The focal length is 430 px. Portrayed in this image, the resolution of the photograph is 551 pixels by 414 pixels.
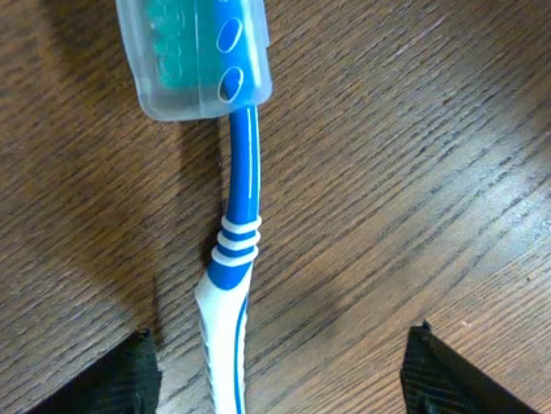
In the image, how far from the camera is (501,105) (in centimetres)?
9.8

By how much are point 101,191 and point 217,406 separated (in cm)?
5.8

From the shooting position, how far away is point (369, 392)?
11.8 cm

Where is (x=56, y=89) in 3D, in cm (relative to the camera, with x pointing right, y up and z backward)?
(-4.3, 2.3, -8.3)

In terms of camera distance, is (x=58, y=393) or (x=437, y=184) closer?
(x=58, y=393)

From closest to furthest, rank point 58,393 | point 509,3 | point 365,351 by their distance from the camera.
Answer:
point 58,393 < point 509,3 < point 365,351

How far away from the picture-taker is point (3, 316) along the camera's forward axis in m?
0.10

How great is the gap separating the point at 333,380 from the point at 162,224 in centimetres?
6.2

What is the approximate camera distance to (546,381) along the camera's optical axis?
0.13 metres

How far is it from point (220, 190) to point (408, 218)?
0.151 feet

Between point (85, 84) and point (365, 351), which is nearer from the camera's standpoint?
point (85, 84)

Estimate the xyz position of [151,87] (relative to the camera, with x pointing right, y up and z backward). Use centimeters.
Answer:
(-2.2, 2.1, -7.5)

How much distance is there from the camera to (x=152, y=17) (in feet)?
0.23

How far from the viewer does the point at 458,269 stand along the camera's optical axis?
11.0cm

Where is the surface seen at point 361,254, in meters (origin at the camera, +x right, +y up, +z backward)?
(0.021, -0.012, -0.104)

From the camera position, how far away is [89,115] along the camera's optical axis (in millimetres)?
85

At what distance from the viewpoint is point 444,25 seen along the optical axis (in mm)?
91

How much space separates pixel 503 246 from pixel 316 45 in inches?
2.82

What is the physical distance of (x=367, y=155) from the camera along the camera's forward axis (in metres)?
0.10

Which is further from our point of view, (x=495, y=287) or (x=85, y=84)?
(x=495, y=287)

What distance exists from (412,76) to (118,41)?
6.2 centimetres

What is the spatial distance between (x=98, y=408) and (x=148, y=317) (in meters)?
0.03

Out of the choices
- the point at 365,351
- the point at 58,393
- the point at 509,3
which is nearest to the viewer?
the point at 58,393
